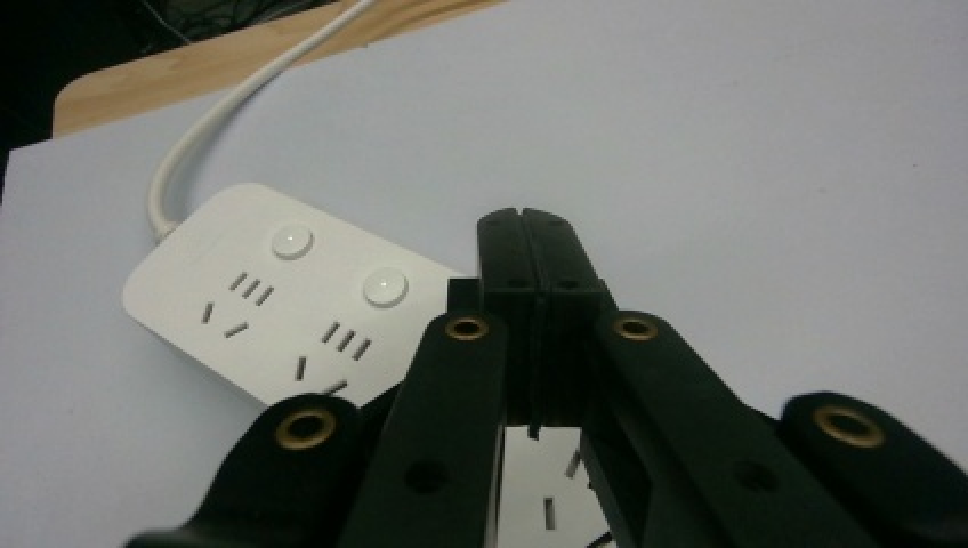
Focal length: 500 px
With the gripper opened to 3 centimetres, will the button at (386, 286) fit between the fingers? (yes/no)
Yes.
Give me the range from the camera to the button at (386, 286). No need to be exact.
Approx. 0.17 metres.
